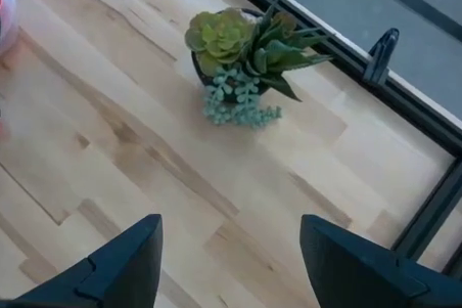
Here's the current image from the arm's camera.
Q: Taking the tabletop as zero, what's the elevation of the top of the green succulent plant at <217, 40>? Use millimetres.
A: 79 millimeters
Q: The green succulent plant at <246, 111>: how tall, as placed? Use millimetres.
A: 70 millimeters
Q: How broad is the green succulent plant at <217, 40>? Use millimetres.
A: 64 millimeters
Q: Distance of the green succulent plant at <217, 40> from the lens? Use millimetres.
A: 330 millimeters
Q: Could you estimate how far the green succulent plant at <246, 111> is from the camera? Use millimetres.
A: 346 millimeters
